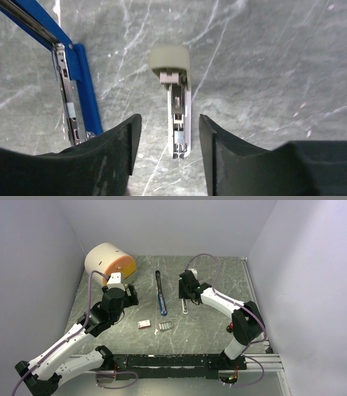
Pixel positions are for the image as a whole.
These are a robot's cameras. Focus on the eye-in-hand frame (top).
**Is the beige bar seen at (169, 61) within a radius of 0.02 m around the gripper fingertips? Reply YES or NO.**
NO

